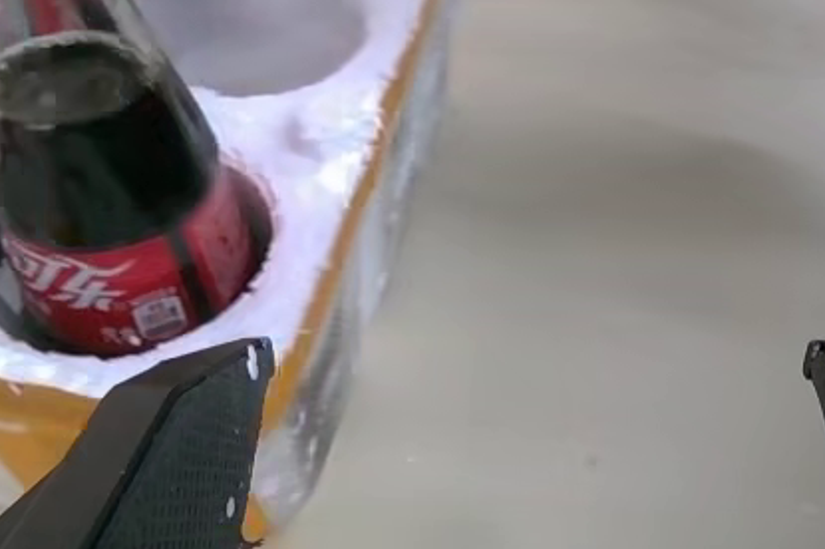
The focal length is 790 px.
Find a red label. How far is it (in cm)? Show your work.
Location: (122, 301)
Edge pixels: (28, 306), (251, 241)
Apparent size = √((251 - 28)² + (306 - 241)²) = 232 px
Real size ≈ 4.8 cm
Depth = focal length · real size / apparent size = 790 · 4.8 / 232 = 16.3 cm
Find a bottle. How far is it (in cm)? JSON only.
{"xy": [132, 237], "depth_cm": 15.3}
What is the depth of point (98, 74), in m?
0.137
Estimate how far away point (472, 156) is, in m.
0.332
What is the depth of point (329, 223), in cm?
17.8
